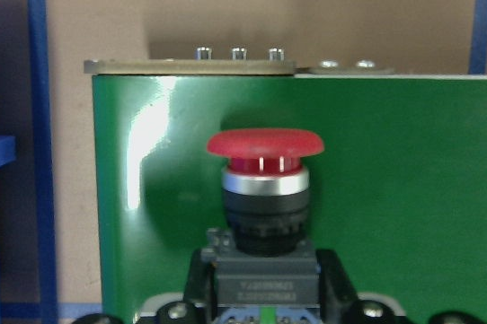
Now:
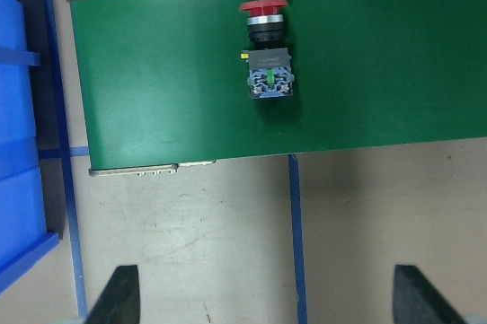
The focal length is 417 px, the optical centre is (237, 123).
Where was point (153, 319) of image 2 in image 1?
out of view
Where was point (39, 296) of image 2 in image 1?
out of view
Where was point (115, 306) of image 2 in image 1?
on the gripper
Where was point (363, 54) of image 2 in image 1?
out of view
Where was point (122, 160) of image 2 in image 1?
out of view
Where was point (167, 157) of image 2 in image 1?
out of view
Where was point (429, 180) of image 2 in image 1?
out of view
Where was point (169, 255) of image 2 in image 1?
out of view
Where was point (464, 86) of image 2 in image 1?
out of view
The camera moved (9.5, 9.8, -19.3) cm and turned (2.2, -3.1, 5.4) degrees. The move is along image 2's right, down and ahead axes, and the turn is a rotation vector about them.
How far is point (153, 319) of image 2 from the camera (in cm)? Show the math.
In image 1: out of view, so can't triangulate
Depth by eye ≈ 45.3 cm
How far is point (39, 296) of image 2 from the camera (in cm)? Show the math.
In image 1: out of view, so can't triangulate
Depth by eye ≈ 45.3 cm
